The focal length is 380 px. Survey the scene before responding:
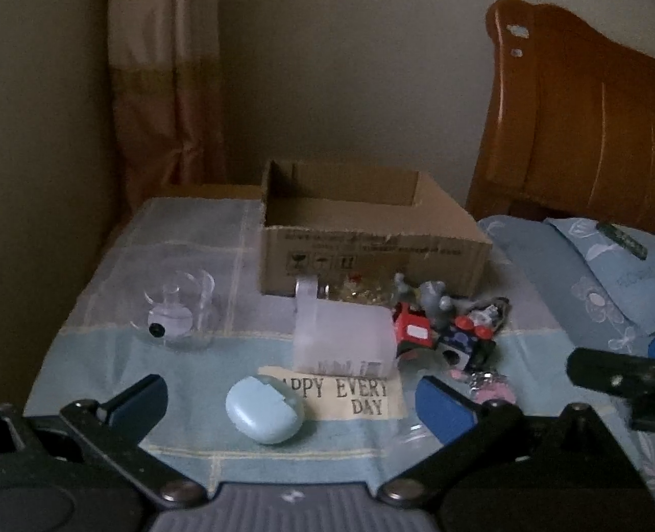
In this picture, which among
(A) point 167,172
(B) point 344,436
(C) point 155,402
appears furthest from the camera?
(A) point 167,172

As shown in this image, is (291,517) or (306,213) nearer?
(291,517)

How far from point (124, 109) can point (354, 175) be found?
473 millimetres

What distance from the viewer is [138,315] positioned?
32.7 centimetres

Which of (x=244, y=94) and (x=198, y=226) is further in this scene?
(x=244, y=94)

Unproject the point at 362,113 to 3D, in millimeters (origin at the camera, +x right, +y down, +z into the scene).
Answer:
(102, -418, 986)

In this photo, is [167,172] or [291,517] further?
[167,172]

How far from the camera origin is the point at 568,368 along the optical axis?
15.3 centimetres

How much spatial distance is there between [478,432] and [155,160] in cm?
79.9

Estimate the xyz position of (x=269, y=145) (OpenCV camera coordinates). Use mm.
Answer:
(-156, -337, 1019)

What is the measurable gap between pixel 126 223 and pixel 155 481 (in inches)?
32.20

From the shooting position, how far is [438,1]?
82.2 cm

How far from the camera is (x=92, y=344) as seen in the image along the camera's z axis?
28.8 cm

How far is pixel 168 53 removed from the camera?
0.58m

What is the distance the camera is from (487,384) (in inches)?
11.46

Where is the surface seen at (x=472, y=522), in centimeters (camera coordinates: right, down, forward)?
(2.4, 4.0, 4.7)

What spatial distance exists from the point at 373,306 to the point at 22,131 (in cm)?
54.2

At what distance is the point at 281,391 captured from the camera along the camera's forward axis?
10.31 inches

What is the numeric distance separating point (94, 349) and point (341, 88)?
2.944ft

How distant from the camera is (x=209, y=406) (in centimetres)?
26.2

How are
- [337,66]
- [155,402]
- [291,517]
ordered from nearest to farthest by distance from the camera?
[291,517]
[155,402]
[337,66]

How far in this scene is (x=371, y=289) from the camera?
1.219ft

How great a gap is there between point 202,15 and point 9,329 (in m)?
0.69
